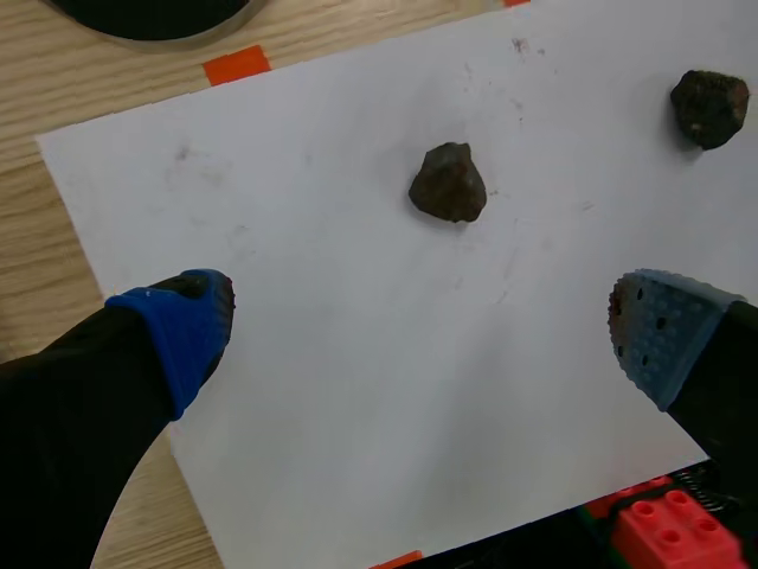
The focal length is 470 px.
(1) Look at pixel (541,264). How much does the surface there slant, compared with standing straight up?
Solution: Approx. 89°
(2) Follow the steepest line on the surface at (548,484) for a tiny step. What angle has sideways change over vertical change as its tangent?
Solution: Approx. 90°
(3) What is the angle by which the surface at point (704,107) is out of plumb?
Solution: Approx. 34°
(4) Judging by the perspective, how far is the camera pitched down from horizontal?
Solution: Approx. 75°
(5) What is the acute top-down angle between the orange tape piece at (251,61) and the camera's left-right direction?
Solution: Approx. 16°
